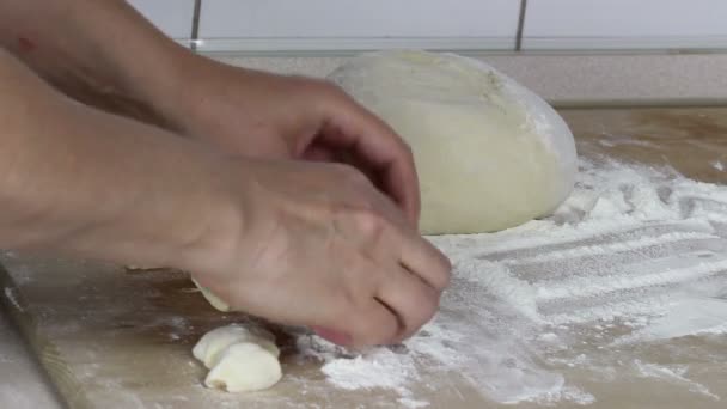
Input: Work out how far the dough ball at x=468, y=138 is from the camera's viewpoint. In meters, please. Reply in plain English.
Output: 1.60 metres, roughly.
